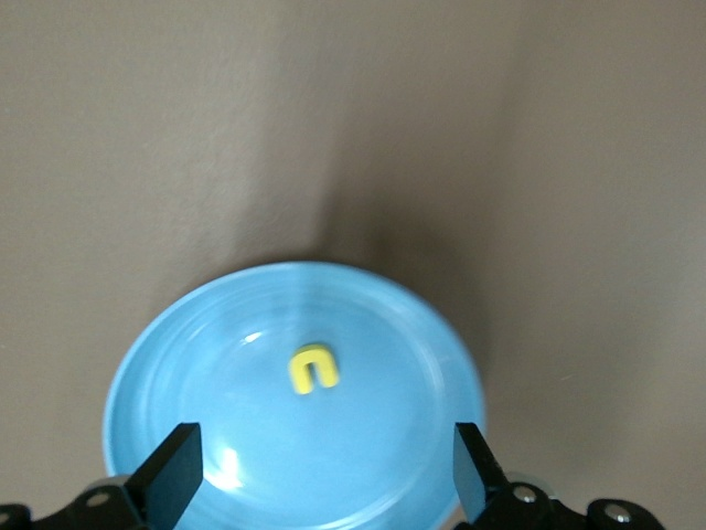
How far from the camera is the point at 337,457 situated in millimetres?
249

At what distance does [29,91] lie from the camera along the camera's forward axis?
0.645 ft

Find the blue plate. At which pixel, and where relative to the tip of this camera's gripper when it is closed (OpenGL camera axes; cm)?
(166, 364), offset (-8.9, 1.3, -5.8)

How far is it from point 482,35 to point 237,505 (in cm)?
29.0

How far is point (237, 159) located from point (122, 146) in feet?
0.18

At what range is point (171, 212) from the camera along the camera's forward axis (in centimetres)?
21.5

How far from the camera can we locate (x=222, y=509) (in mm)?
247

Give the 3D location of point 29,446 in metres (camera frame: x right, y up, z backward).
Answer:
(-0.180, -0.097, -0.234)

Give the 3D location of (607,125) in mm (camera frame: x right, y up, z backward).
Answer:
(136, 78, -229)

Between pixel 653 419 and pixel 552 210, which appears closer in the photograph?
pixel 552 210

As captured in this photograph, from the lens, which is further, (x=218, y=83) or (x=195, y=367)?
(x=195, y=367)

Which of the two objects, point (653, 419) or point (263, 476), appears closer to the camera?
point (263, 476)

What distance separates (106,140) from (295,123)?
0.09 metres

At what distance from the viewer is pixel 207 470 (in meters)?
0.24

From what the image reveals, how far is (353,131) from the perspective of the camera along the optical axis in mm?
216

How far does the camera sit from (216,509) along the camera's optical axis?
246 mm

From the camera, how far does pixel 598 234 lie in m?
0.24
